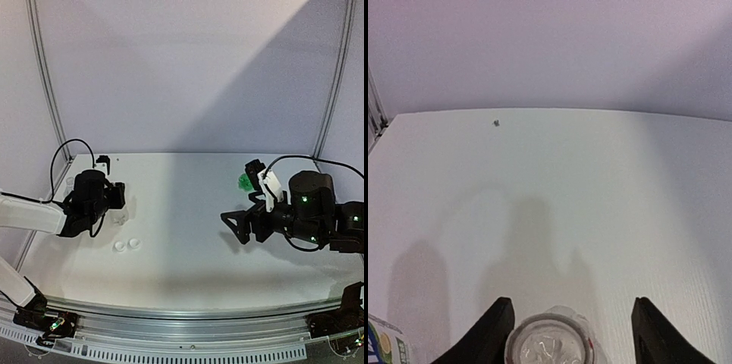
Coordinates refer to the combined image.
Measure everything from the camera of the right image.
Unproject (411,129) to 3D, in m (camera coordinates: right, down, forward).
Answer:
(-0.247, -0.092, 0.408)

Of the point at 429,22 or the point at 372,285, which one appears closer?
the point at 372,285

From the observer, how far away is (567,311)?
21.5 centimetres

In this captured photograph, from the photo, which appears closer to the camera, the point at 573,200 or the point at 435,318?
the point at 435,318

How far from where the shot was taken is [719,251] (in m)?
0.250

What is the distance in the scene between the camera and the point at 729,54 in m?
0.357

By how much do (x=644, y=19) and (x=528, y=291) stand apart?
0.412 meters

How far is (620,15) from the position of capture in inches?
13.07

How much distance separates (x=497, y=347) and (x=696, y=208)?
0.303 m

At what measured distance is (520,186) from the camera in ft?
1.053

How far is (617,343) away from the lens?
0.629 feet

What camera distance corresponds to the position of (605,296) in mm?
225

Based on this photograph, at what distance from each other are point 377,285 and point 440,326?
89mm

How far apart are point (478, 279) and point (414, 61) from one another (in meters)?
0.380

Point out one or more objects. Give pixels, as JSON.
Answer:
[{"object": "uncapped clear bottle", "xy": [551, 348]}]

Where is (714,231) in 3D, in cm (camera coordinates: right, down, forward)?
(20.1, 6.3, 26.9)

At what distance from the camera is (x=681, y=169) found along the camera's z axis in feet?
1.125

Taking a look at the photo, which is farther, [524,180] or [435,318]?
[524,180]
